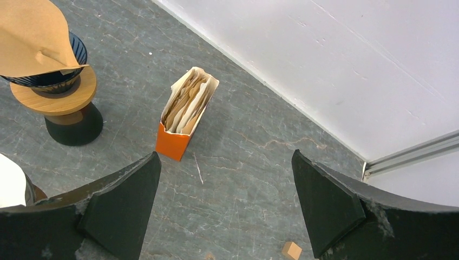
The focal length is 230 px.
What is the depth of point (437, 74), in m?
0.45
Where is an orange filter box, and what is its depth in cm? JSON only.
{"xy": [174, 136], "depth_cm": 37.9}
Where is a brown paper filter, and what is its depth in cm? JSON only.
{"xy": [35, 47], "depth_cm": 24.5}
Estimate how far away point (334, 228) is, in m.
0.09
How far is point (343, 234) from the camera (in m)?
0.08
